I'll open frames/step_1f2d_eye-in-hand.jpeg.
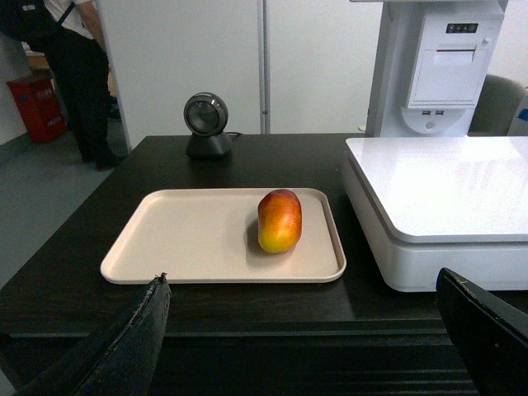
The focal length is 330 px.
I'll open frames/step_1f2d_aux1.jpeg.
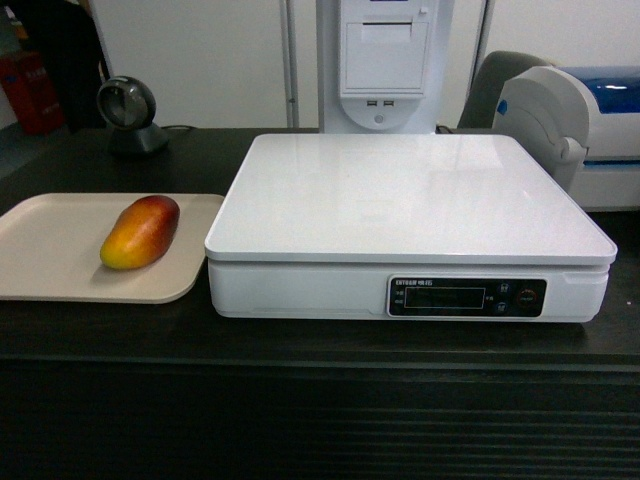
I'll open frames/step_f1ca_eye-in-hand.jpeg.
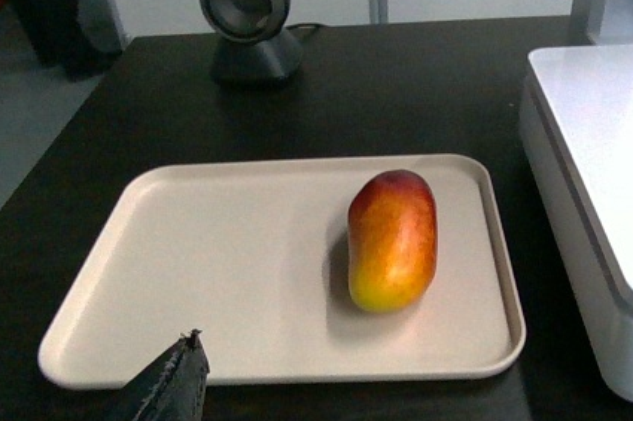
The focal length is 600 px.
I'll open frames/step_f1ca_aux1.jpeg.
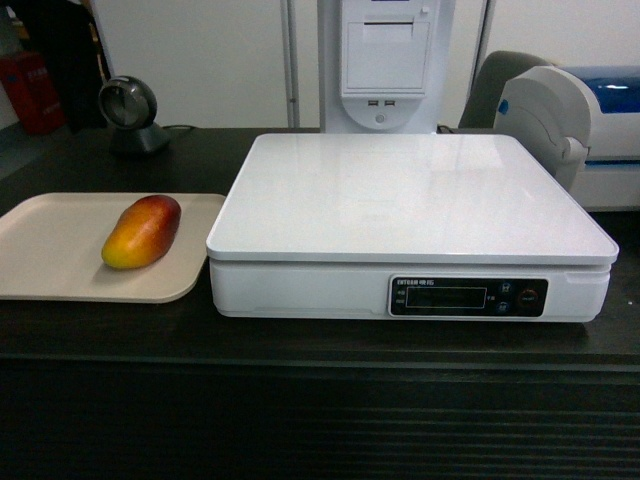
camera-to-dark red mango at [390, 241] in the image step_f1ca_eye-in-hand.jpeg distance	0.375 metres
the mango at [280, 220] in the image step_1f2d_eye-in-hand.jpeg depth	0.421 metres
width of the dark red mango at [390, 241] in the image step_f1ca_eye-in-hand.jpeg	0.059 metres
